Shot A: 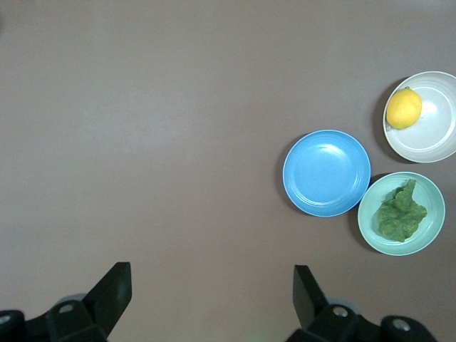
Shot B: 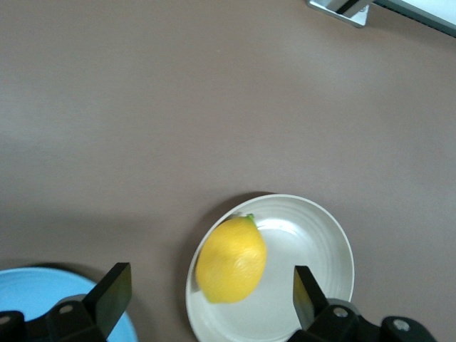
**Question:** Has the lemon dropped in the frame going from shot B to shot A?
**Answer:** no

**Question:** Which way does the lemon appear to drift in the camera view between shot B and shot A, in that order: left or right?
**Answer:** right

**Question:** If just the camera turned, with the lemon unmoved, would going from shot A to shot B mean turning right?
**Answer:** yes

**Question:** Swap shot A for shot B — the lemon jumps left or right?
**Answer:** left

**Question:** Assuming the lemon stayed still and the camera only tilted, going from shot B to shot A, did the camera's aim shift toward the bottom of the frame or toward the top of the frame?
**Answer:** toward the bottom of the frame

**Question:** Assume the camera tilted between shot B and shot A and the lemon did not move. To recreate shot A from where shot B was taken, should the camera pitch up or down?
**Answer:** down

